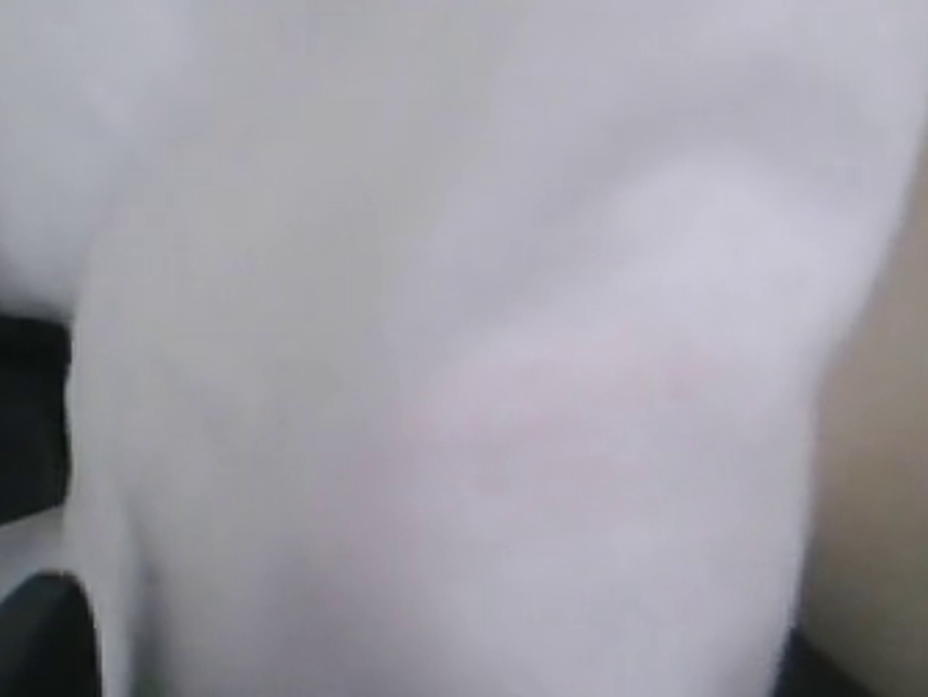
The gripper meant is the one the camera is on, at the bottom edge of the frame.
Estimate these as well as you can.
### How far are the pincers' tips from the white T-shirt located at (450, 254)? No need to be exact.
0.04 meters

